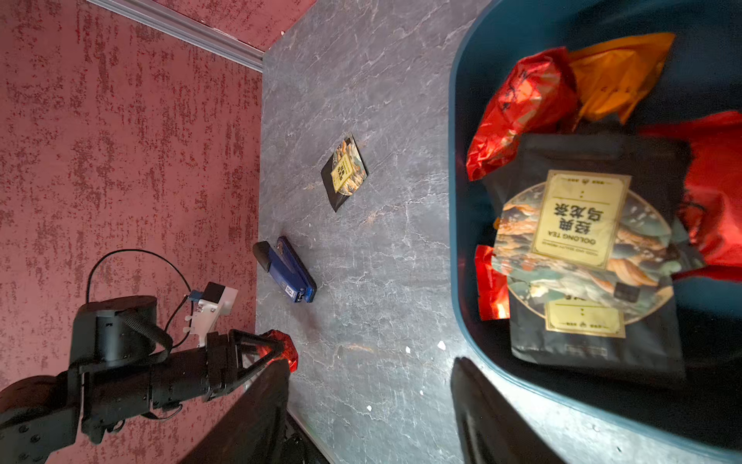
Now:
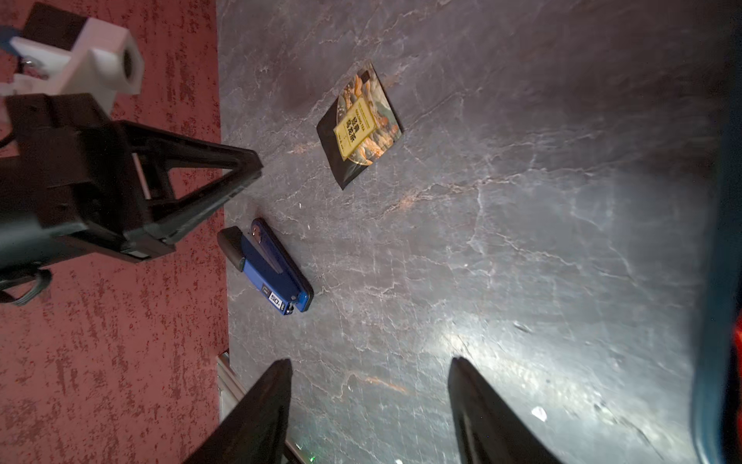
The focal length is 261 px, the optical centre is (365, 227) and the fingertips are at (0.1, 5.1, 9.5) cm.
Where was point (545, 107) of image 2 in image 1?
[433, 160]
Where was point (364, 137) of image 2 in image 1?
[347, 178]
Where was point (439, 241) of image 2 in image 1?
[388, 241]
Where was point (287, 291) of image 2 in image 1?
[298, 286]
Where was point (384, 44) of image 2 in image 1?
[358, 123]
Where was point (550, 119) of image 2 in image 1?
[435, 167]
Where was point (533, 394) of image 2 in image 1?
[438, 333]
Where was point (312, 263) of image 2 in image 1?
[316, 265]
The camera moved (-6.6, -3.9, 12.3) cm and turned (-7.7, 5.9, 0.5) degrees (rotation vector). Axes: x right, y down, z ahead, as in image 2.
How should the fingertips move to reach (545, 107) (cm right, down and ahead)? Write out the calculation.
In image 1: (433, 160)
Lens distortion: small
Without the rotation = (433, 160) rotated by (7.7, -5.9, -0.5) degrees = (407, 122)
Parallax in x = 407 − 545 = -138 px
Pixels from centre = 407 − 365 = 42 px
Depth = (focal length × move right − pixels from centre × move ahead) ÷ parallax = (261 × (-6.6) − 42 × 12.3) ÷ (-138) = (-1722.6 − 516.6) ÷ (-138) = -2239.2 ÷ (-138) = 16.2 cm
Right of the camera ≈ 11.2 cm
Down from the camera ≈ -6.9 cm
From the fingertips = (right, down, depth) − fingertips = (11.2, -6.9, 16.2) − (0.1, 5.1, 9.5) = (11.1, -12.0, 6.7) cm
Would closing now pinch that exact spot? no
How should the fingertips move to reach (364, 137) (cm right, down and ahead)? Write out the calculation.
In image 1: (347, 178)
Lens distortion: small
Without the rotation = (347, 178) rotated by (7.7, -5.9, -0.5) degrees = (318, 140)
Parallax in x = 318 − 364 = -46 px
Pixels from centre = 318 − 365 = -47 px
Depth = (focal length × move right − pixels from centre × move ahead) ÷ parallax = (261 × (-6.6) − (-47) × 12.3) ÷ (-46) = (-1722.6 − (-578.1)) ÷ (-46) = -1144.5 ÷ (-46) = 24.9 cm
Right of the camera ≈ -0.1 cm
Down from the camera ≈ -7.9 cm
From the fingertips = (right, down, depth) − fingertips = (-0.1, -7.9, 24.9) − (0.1, 5.1, 9.5) = (-0.2, -13.0, 15.4) cm
Would closing now pinch that exact spot? no
